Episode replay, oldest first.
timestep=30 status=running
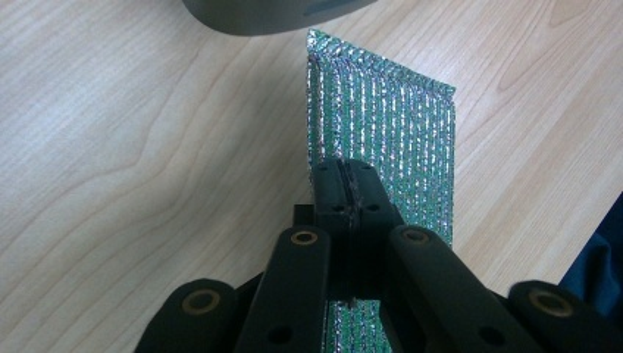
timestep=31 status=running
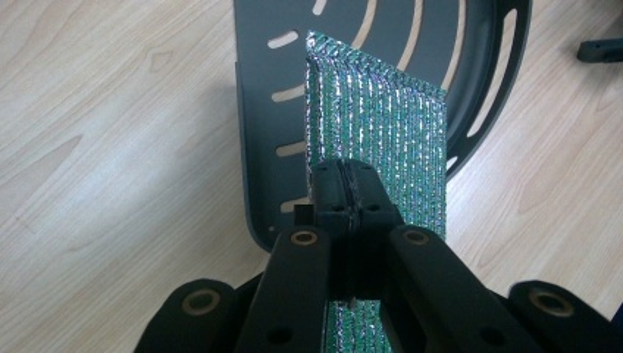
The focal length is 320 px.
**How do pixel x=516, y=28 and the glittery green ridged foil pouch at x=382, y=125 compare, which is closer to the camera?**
glittery green ridged foil pouch at x=382, y=125

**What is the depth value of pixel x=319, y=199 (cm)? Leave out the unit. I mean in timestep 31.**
8.8

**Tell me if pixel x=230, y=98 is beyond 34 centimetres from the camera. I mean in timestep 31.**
Nope.

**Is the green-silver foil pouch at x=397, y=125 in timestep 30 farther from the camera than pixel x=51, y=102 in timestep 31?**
Nope.

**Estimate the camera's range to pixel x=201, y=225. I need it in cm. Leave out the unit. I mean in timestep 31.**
22.1

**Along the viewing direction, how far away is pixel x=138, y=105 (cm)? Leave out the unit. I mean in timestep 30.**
14.4

